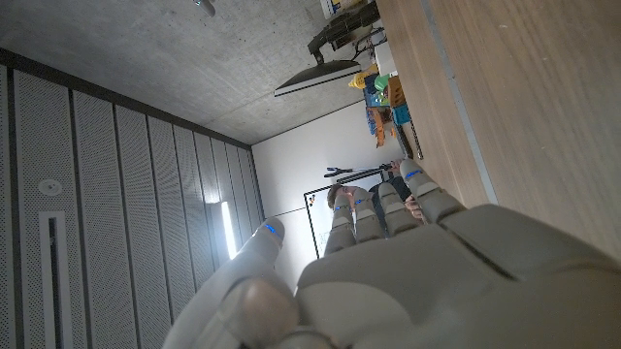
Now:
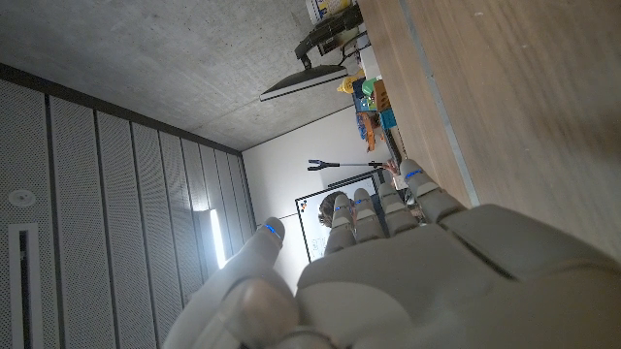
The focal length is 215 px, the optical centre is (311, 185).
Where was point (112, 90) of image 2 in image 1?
[130, 85]
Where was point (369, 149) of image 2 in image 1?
[378, 145]
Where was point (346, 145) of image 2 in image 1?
[355, 141]
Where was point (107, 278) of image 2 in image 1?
[127, 265]
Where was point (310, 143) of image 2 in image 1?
[320, 138]
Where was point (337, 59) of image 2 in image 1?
[349, 54]
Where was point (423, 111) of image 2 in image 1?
[442, 109]
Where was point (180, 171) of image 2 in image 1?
[193, 164]
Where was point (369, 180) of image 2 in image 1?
[377, 176]
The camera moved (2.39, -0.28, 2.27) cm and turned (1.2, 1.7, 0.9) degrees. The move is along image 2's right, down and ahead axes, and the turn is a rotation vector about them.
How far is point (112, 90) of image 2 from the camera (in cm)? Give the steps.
In image 1: (130, 85)
Lens distortion: small, but non-square pixels can throw off triangulation
Depth by eye ≈ 132.9 cm
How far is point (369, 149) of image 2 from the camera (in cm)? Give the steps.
In image 1: (378, 145)
Lens distortion: small
Without the rotation = (378, 145) rotated by (-1.2, -1.7, -0.9) degrees = (370, 149)
Disparity in x = 370 − 369 = 1 px, too small to triangulate
Depth by eye ≈ 214.1 cm
